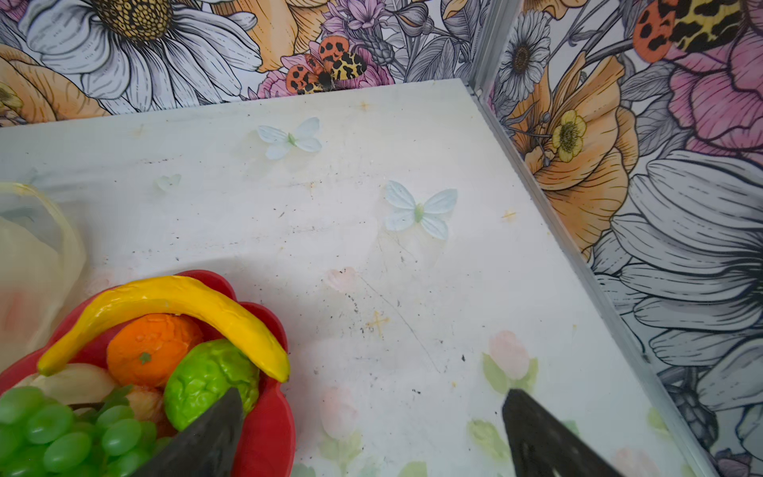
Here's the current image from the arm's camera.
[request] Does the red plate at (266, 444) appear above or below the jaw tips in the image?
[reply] Below.
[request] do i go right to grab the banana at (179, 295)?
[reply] No.
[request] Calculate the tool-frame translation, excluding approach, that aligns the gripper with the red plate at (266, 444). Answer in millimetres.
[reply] 84 to the left / 138 down
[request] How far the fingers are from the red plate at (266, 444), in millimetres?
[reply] 175
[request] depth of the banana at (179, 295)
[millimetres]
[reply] 233
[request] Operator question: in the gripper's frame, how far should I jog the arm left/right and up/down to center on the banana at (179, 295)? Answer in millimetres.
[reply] 167 to the left / 48 down
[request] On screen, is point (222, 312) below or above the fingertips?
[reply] Above.
